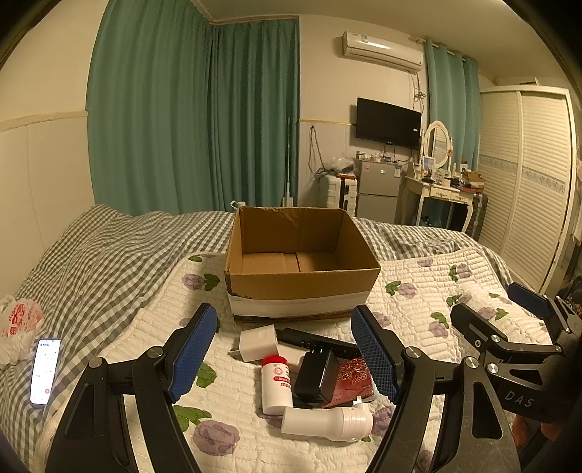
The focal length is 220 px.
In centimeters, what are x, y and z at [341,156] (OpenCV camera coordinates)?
(59.5, -92.9, 206.1)

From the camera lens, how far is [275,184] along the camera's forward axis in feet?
7.578

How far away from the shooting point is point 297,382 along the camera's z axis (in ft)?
0.783

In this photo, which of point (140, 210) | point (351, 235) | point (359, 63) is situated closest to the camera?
point (351, 235)

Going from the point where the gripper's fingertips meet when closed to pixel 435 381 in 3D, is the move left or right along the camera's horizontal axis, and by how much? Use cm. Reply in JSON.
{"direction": "right", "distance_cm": 5.8}

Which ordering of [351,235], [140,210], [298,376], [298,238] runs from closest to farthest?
1. [298,376]
2. [351,235]
3. [298,238]
4. [140,210]

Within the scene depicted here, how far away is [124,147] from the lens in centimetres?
92.8

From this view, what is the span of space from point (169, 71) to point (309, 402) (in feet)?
6.182

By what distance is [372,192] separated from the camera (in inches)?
72.04

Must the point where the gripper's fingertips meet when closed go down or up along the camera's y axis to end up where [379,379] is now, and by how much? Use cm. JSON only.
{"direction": "down", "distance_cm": 1.9}

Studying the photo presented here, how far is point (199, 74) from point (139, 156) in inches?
47.31

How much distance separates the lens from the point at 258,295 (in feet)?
0.973

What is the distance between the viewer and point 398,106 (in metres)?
1.706

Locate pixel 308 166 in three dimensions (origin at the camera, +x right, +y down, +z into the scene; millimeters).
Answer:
(273, -833, 2161)

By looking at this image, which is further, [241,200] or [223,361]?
[241,200]

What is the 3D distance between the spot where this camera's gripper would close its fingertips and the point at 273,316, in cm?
20.5

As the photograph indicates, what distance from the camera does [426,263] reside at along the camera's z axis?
452mm

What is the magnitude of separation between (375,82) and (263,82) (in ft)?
3.787

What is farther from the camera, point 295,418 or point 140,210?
point 140,210

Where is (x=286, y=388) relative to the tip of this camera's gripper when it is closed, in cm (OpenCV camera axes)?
(0.5, 12.9, 9.6)

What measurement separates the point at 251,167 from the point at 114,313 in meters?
2.206

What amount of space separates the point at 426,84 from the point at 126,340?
298.1 cm

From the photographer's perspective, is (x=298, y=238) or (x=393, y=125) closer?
(x=298, y=238)

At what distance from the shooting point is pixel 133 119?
2.982ft

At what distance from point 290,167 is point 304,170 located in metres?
0.151

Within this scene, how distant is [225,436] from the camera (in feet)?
0.527

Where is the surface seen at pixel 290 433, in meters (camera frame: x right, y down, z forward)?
(0.009, 0.198, 0.179)
